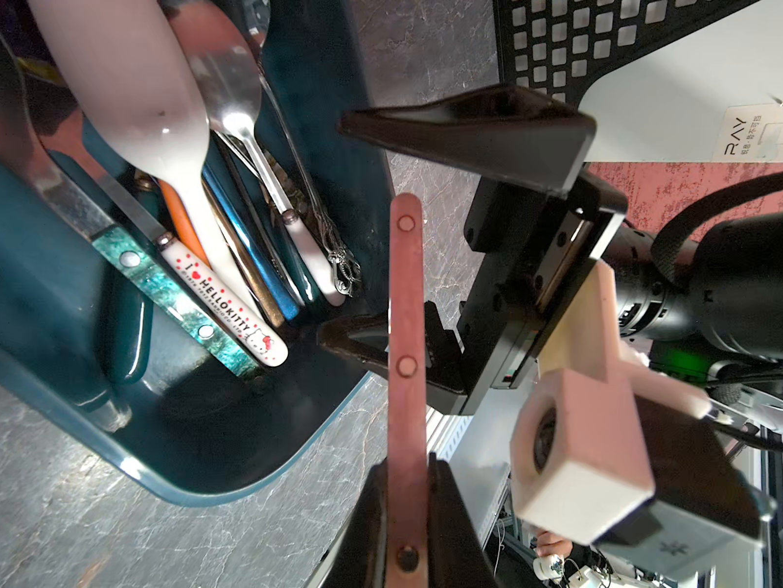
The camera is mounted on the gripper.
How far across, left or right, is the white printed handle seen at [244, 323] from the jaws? left: 87 mm
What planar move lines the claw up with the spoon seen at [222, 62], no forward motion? left: 78 mm and up: 106 mm
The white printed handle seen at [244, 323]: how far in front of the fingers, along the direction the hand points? 87 mm
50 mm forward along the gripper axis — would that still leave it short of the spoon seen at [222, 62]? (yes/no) yes
